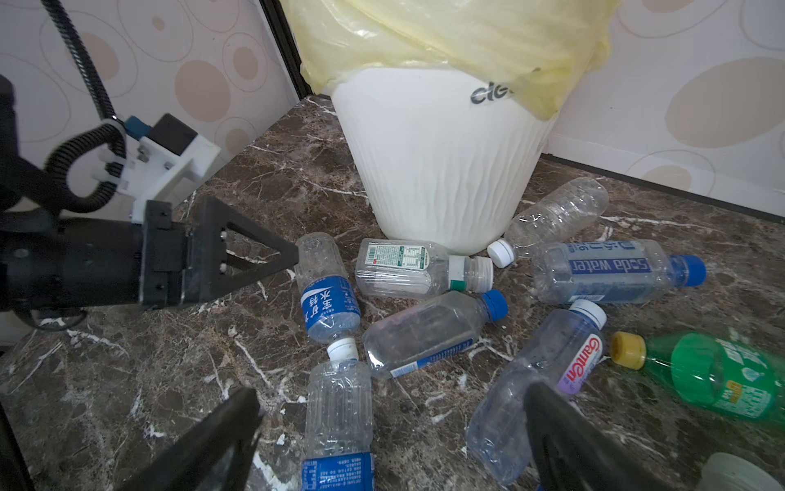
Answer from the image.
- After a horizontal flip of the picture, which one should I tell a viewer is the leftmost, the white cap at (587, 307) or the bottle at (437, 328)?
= the white cap
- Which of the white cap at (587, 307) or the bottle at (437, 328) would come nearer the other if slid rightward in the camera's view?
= the bottle
